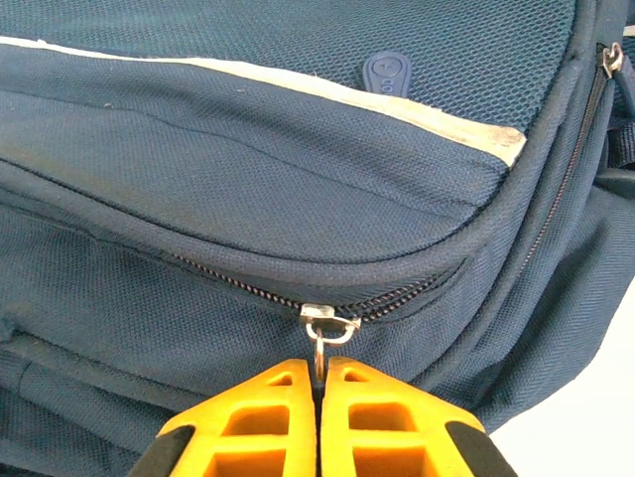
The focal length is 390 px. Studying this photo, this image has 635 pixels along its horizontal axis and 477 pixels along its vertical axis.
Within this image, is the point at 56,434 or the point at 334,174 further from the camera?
the point at 56,434

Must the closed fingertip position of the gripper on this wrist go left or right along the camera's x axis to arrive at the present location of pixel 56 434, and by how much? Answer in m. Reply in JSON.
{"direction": "left", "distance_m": 0.089}

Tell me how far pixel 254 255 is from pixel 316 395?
1.29 inches

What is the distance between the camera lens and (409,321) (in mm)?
102

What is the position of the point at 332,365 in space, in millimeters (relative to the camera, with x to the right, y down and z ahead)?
(4, 28, 85)

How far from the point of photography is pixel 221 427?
0.209ft

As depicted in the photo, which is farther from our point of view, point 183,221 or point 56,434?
point 56,434

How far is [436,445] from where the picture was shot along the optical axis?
2.24 inches

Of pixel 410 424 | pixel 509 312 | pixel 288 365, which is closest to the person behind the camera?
pixel 410 424

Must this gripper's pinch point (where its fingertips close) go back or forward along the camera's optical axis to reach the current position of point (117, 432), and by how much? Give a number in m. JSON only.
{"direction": "forward", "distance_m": 0.029}

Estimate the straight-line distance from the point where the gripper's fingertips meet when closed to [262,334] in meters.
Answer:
0.020

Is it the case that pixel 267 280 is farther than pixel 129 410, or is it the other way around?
pixel 129 410

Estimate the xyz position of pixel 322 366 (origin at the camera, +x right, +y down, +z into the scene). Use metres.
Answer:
(0.002, 0.029, 0.087)

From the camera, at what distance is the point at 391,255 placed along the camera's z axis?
8.8 cm

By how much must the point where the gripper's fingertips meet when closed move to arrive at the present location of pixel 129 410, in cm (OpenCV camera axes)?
(-5.9, 2.1, 2.8)

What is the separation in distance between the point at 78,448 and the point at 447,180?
0.480 feet

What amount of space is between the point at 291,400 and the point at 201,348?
1.74 inches

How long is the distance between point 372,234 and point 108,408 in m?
0.103

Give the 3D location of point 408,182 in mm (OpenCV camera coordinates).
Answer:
(23, -13, 94)

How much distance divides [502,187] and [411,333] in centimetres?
4.4

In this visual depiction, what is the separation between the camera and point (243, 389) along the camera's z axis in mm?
76

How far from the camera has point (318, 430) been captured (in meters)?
0.066

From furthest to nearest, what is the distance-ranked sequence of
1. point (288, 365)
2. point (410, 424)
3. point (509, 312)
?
1. point (509, 312)
2. point (288, 365)
3. point (410, 424)

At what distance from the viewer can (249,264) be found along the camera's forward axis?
0.289 ft

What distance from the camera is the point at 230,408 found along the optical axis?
7.0cm

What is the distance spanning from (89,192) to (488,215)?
9.9 cm

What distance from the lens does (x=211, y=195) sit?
0.097m
